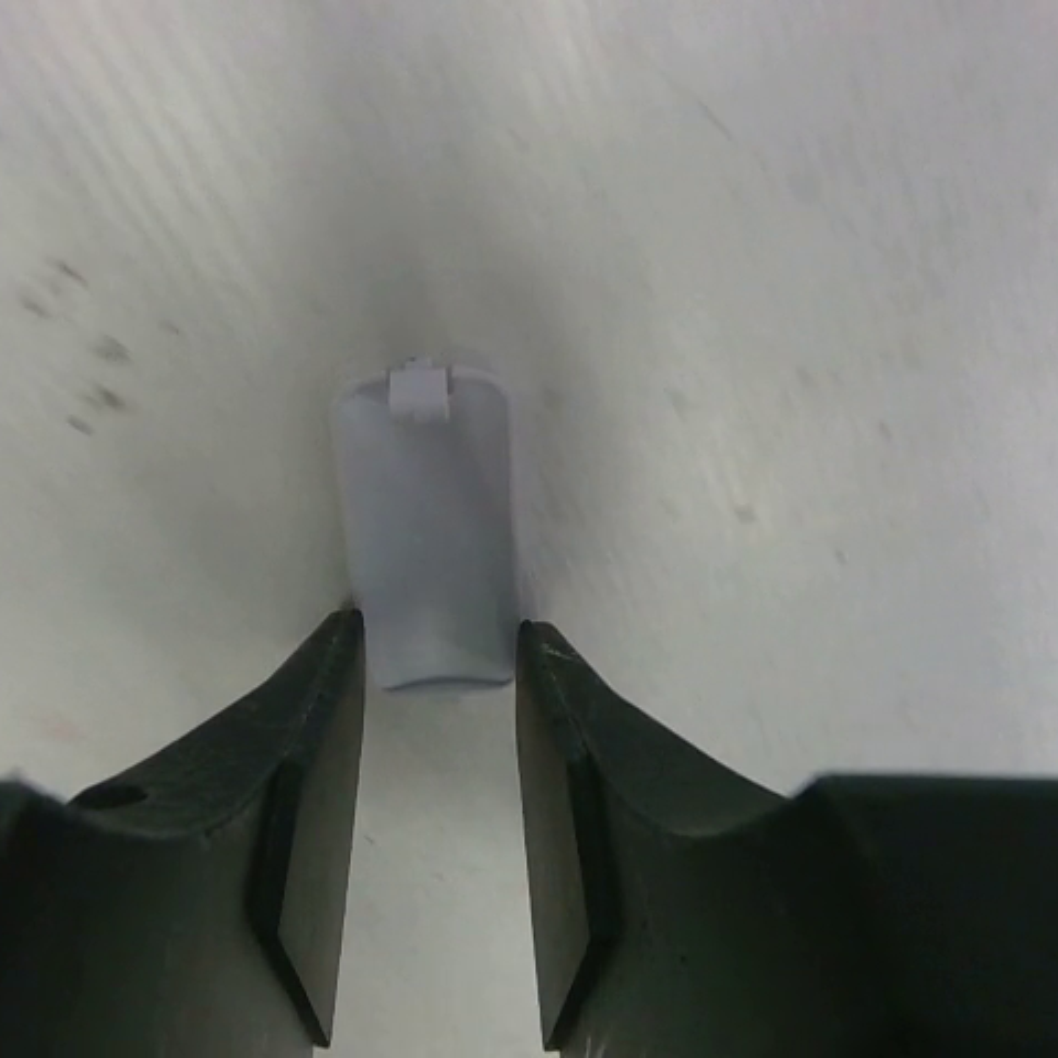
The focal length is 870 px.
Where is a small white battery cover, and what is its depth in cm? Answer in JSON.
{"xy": [424, 519], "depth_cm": 13.9}
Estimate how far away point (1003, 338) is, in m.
0.131
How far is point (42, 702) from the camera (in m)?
0.155
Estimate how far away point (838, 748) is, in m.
0.172
